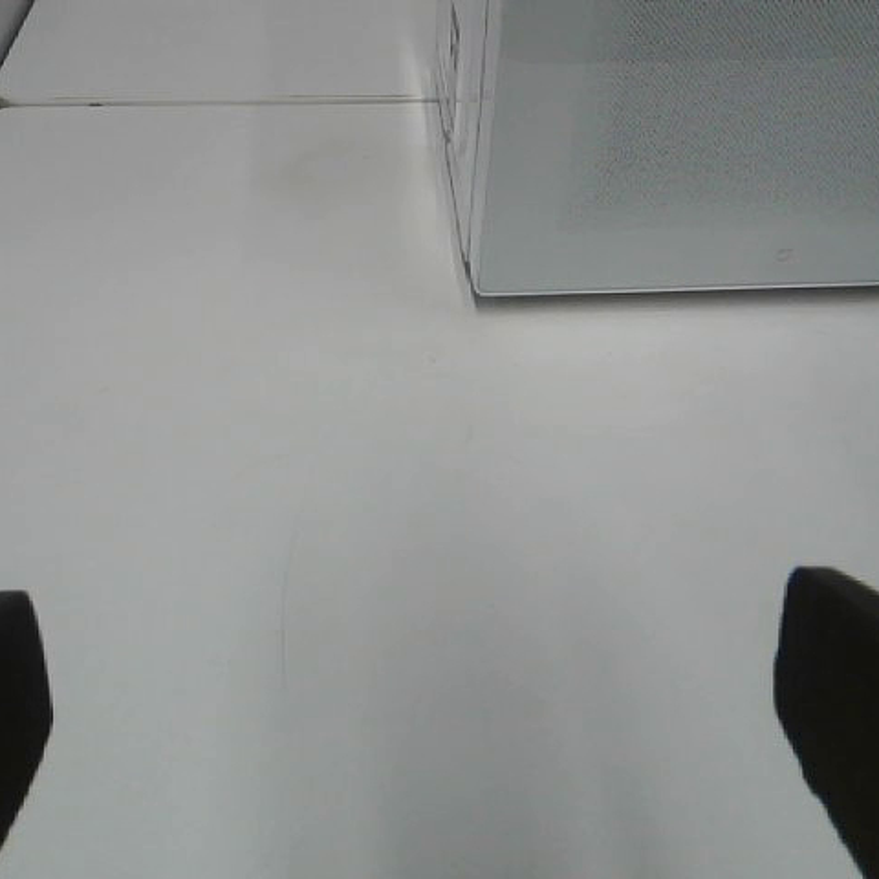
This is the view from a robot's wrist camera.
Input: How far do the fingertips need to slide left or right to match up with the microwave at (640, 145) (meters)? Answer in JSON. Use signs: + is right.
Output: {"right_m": 0.127}
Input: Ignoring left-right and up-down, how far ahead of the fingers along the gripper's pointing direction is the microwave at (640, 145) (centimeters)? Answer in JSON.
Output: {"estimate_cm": 37.8}
